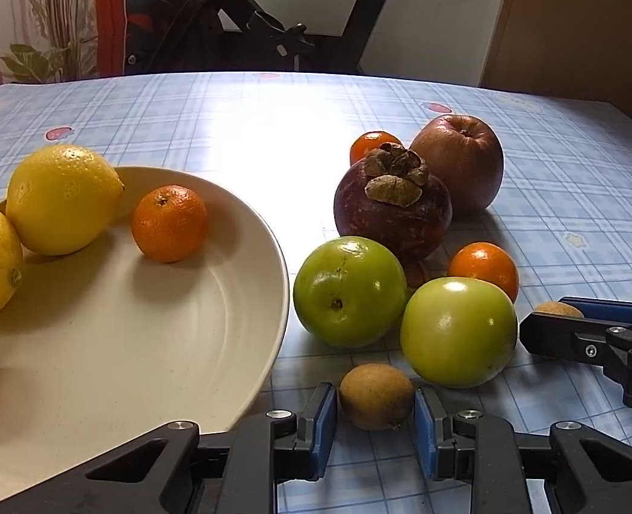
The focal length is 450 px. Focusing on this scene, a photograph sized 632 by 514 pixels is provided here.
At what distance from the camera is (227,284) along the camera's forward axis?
0.665 feet

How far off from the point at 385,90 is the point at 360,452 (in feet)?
1.262

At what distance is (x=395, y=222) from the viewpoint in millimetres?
199

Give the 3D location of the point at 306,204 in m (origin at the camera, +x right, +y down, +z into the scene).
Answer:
(-0.006, -0.032, 0.268)

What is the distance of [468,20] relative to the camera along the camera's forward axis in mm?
1073

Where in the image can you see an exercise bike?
(271, 24)

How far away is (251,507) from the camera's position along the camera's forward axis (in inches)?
2.60

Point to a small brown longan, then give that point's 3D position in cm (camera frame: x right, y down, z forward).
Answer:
(377, 396), at (1.9, 4.5, 13.8)

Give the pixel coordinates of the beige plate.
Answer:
[141, 338]

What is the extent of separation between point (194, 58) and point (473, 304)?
3.746 ft

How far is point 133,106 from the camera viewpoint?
0.372 meters

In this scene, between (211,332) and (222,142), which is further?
(222,142)

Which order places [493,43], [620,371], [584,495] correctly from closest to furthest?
[584,495], [620,371], [493,43]

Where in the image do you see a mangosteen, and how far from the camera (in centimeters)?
[392, 209], 19.8 centimeters

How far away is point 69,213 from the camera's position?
0.624 ft

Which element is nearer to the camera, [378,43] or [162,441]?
[162,441]

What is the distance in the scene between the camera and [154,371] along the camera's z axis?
0.169 metres

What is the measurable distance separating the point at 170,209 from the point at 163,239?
0.047 feet

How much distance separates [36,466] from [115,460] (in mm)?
90

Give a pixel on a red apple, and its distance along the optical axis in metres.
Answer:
(457, 164), 0.238 metres

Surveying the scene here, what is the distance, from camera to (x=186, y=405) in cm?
15.6

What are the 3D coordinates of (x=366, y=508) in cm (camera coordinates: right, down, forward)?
(1.5, 8.6, 13.6)
